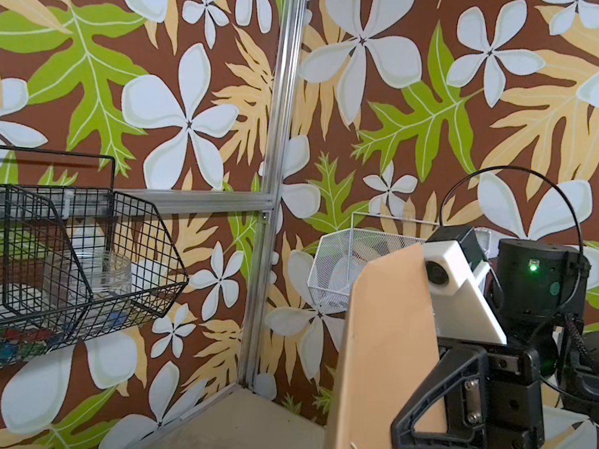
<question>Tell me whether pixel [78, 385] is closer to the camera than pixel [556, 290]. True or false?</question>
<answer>false</answer>
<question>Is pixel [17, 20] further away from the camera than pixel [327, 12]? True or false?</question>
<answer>false</answer>
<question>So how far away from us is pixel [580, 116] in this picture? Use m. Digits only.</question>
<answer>0.548</answer>
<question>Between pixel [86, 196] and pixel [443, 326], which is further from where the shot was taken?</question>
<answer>pixel [86, 196]</answer>
